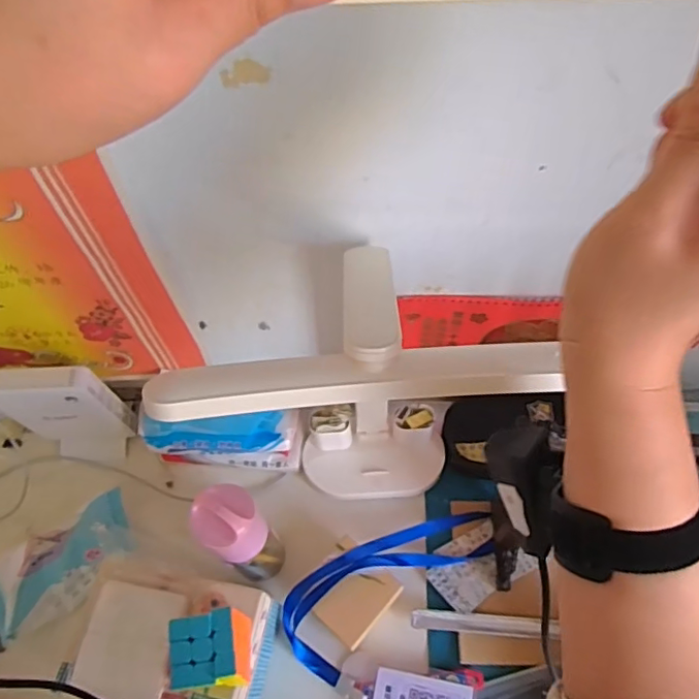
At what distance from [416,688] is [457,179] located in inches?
19.24

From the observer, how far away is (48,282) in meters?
0.55

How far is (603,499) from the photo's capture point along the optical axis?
0.813ft

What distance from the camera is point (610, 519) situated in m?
0.25

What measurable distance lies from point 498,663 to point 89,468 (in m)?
0.53

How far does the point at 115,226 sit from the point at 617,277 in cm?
40.7

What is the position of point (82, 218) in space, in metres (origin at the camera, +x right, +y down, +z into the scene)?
(-0.216, -0.105, 0.476)

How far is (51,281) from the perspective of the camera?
54.7 centimetres

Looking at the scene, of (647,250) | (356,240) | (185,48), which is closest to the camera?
(185,48)

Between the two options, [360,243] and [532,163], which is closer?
[532,163]

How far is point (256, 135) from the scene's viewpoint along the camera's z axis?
1.345 feet

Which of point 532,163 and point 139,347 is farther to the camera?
point 139,347

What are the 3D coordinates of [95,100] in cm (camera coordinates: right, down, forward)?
(-6.7, -6.5, 15.7)

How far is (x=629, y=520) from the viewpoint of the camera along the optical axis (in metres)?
0.25

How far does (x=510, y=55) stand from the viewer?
1.194ft

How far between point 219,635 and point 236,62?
424 millimetres

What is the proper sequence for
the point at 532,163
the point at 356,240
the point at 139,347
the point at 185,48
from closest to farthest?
the point at 185,48, the point at 532,163, the point at 356,240, the point at 139,347

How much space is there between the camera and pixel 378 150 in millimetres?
422

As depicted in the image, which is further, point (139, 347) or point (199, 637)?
point (139, 347)

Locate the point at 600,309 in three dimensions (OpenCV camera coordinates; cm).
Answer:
(9.6, -1.5, 22.0)

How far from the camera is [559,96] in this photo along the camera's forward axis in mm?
380

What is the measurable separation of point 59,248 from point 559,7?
41.9 centimetres

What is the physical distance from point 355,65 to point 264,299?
255 mm
